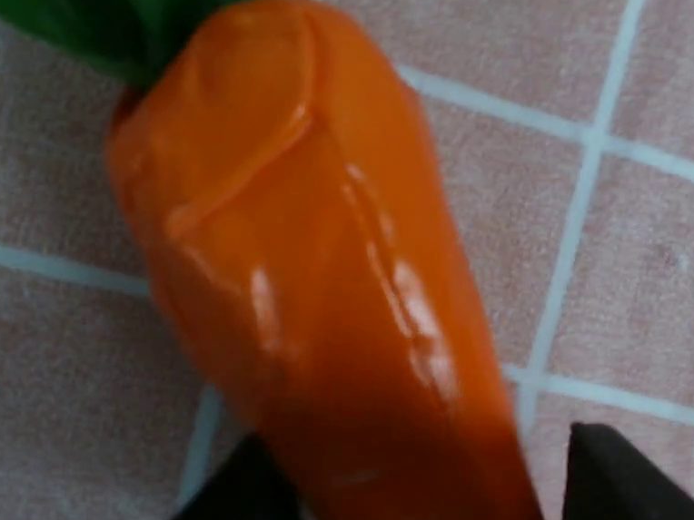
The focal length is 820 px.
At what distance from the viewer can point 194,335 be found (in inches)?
3.44

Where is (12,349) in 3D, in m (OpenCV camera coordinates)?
(-0.043, 0.012, 0.109)

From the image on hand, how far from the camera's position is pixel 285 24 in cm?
7.9

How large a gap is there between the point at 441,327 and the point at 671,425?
0.069 metres

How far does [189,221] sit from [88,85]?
3.8 centimetres

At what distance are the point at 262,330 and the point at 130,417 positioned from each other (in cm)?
4.1

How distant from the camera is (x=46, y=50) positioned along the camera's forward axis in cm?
10.6

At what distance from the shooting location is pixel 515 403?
0.410ft

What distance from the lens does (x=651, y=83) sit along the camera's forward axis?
0.409ft

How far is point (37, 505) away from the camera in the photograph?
11.2cm

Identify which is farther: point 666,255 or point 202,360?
point 666,255

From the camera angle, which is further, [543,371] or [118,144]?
[543,371]

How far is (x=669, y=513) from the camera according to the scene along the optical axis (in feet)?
0.248

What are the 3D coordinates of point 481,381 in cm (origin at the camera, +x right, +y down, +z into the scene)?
(1.4, 1.3, 8.7)

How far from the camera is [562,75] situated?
12.1 centimetres

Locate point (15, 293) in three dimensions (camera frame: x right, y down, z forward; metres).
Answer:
(-0.042, 0.004, 0.108)

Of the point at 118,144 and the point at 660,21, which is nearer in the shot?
the point at 118,144

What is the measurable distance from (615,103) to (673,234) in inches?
0.92

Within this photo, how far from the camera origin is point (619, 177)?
0.411ft

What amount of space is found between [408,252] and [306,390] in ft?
0.058
